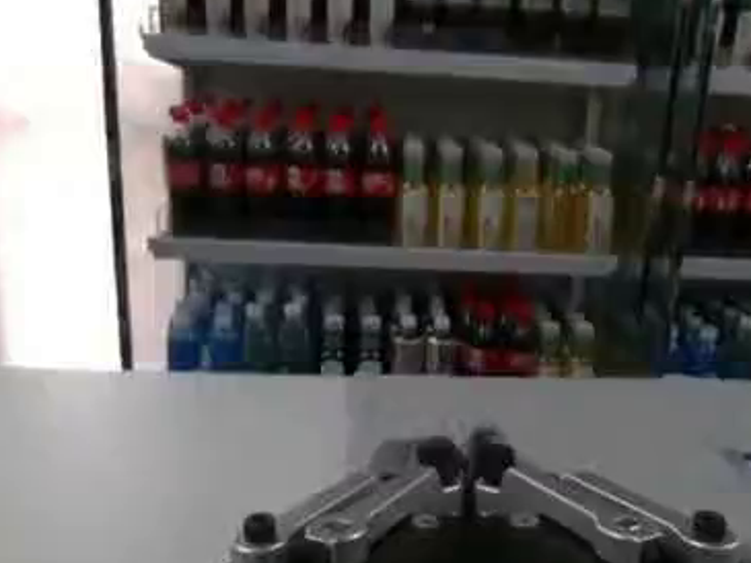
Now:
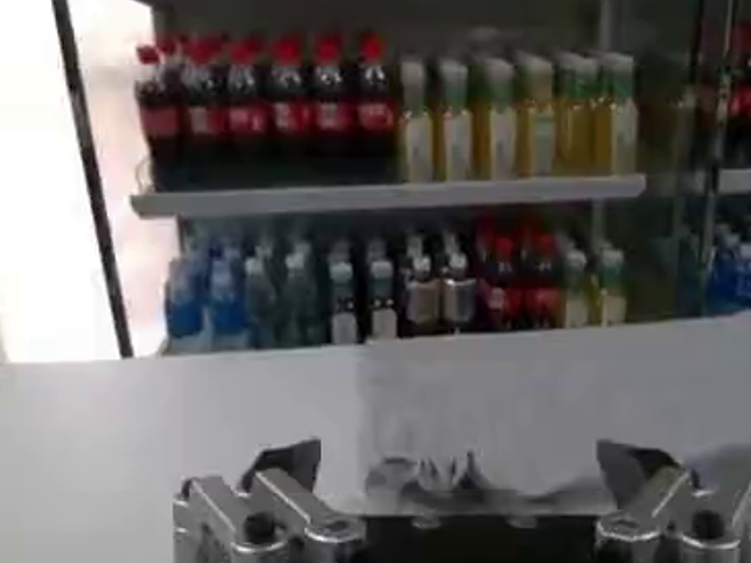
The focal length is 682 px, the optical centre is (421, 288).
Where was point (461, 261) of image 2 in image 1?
[445, 322]
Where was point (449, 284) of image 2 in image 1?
[432, 342]
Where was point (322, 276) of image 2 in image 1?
[315, 325]
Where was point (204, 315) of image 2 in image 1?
[203, 352]
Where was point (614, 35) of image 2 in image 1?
[599, 132]
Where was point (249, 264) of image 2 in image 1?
[250, 308]
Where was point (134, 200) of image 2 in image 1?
[152, 242]
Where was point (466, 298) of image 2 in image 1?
[446, 357]
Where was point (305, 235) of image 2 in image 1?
[304, 286]
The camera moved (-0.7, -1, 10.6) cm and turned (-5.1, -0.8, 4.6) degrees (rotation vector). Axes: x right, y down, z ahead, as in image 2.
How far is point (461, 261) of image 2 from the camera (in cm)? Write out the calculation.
Same point in image 1: (445, 322)
Lens distortion: small
With the camera's turn undone = (445, 322) rotated by (5.1, 0.8, -4.6) degrees = (455, 259)
Shift in x = 455 - 461 = -6 px, too small to triangulate
Estimated depth: about 124.1 cm
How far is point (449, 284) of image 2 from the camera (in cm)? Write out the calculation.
Same point in image 1: (432, 342)
Lens distortion: small
With the camera's turn undone = (432, 342) rotated by (5.1, 0.8, -4.6) degrees = (443, 280)
Shift in x = 443 - 449 = -6 px, too small to triangulate
Estimated depth: about 123.4 cm
